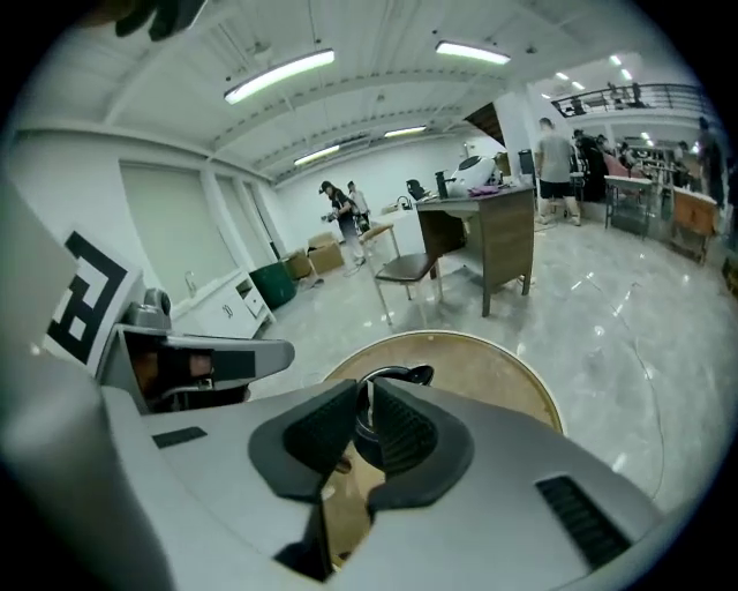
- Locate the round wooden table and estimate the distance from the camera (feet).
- <497, 371>, 1.2 feet
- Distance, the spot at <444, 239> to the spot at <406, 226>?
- About 3.7 feet, straight-line.
